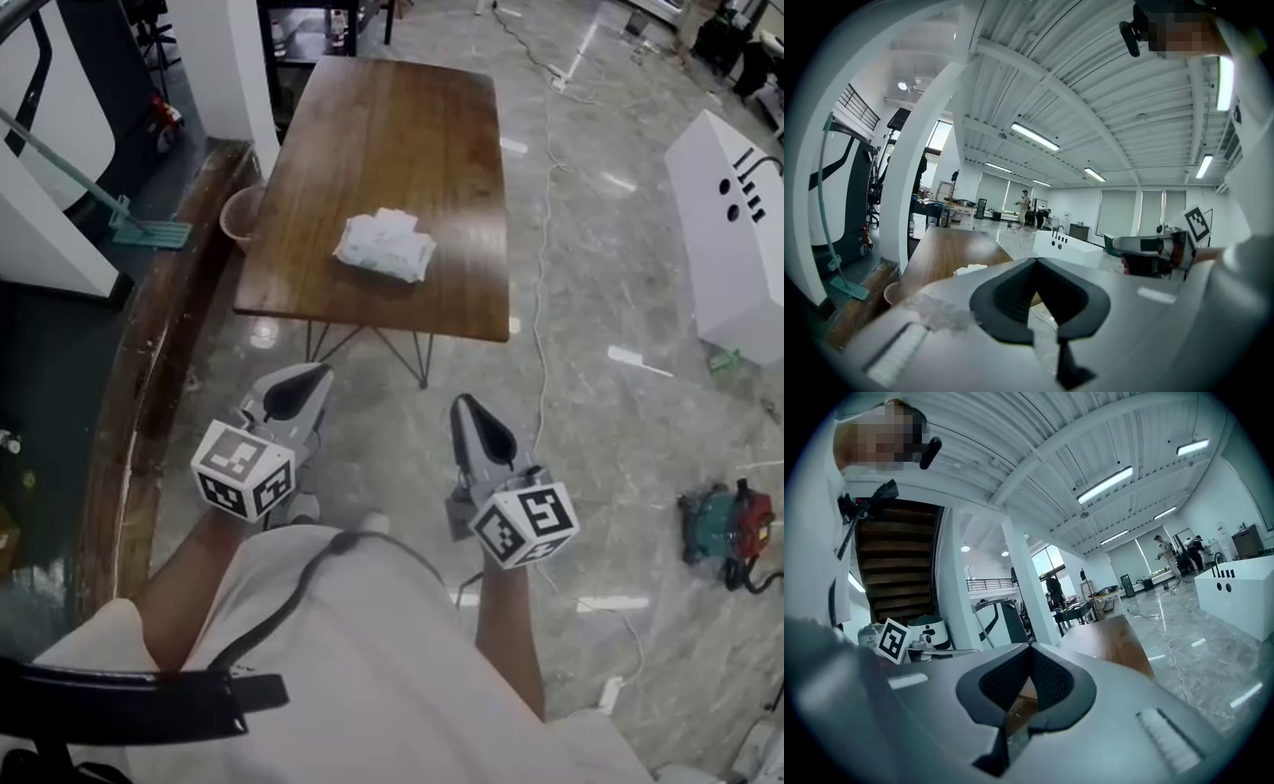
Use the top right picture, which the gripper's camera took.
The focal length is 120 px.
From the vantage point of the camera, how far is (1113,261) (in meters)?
2.72

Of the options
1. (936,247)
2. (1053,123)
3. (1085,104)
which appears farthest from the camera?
(1053,123)

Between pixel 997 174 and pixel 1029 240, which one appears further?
pixel 997 174

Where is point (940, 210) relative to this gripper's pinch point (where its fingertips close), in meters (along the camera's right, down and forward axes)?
(-1.244, 0.116, 1.198)

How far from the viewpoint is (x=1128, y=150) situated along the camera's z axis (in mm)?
2220

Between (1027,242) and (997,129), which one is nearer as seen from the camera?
(997,129)

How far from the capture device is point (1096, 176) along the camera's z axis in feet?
11.56

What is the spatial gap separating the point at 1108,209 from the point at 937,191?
788.0 centimetres

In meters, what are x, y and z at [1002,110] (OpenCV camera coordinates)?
(-0.617, -1.839, 2.045)

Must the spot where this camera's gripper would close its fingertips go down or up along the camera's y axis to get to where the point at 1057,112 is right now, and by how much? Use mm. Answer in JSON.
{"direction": "up", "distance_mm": 1669}

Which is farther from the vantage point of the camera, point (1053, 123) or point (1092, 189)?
point (1092, 189)

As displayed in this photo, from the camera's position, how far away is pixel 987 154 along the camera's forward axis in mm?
4383

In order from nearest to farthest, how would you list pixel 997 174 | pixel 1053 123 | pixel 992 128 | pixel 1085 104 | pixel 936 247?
1. pixel 936 247
2. pixel 1085 104
3. pixel 1053 123
4. pixel 992 128
5. pixel 997 174

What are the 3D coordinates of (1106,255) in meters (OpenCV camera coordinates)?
(2.491, 1.910, 3.254)

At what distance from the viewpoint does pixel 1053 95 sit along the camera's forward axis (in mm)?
1503

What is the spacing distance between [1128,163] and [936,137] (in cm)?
848.6

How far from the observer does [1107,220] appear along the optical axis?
13.920ft

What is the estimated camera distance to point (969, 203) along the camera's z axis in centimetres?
340.0

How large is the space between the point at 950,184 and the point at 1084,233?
671.3 centimetres

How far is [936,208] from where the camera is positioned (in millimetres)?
1287

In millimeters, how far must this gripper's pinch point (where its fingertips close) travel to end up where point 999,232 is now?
4190

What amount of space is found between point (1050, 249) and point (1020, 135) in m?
2.94

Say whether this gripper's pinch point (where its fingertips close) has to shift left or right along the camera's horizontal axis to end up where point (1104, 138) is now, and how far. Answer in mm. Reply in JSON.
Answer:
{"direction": "right", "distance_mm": 1406}

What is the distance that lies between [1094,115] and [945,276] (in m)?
2.58

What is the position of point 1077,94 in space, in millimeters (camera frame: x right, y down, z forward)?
(692, -1611, 1369)

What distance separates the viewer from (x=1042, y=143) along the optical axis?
8.006 feet

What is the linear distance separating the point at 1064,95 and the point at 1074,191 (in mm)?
4560
